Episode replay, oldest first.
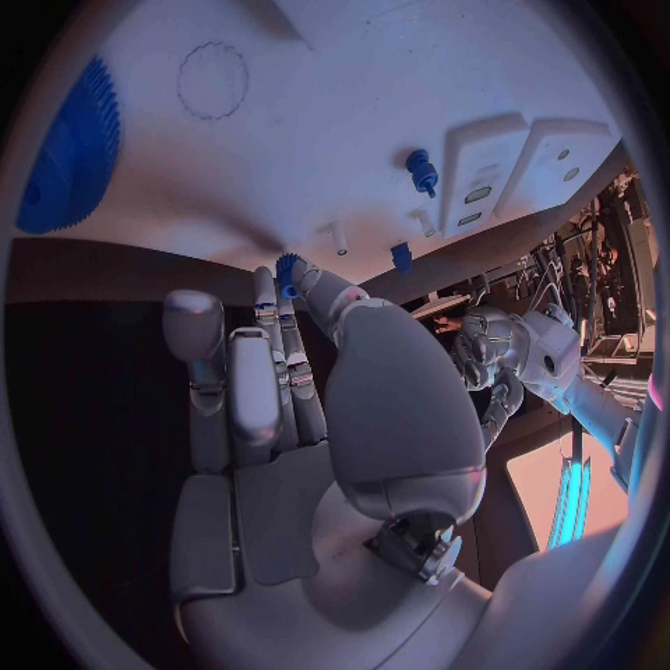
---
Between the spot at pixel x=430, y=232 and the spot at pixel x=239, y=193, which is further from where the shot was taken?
the spot at pixel x=430, y=232
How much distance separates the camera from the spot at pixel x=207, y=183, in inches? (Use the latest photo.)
about 2.5 inches
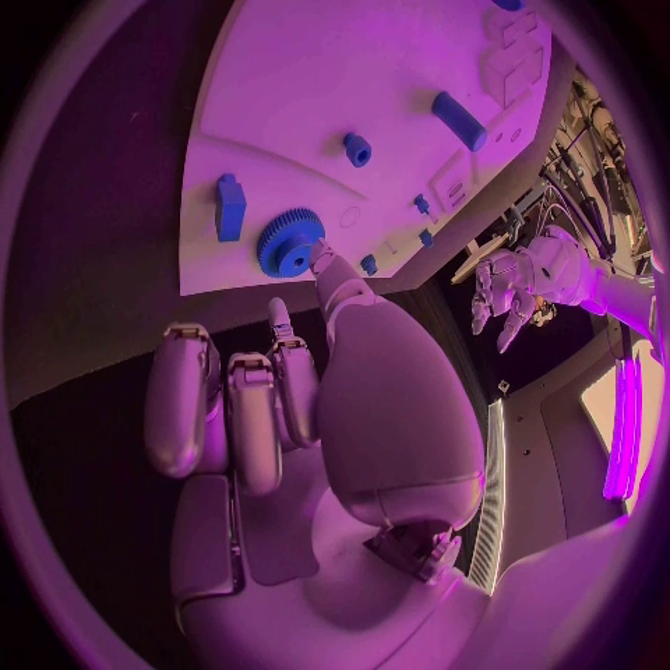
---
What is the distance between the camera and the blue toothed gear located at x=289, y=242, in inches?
about 5.3 inches
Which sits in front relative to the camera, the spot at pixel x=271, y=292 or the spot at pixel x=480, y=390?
the spot at pixel x=271, y=292
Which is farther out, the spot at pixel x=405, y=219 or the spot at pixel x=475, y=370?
the spot at pixel x=475, y=370
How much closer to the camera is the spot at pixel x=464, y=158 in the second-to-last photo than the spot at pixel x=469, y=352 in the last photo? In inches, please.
78.3 inches
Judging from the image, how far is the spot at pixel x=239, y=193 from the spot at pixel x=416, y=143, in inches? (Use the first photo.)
about 3.7 inches
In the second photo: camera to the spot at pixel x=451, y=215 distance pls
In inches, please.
about 10.7 inches
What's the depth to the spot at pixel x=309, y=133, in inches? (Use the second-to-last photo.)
about 2.4 inches
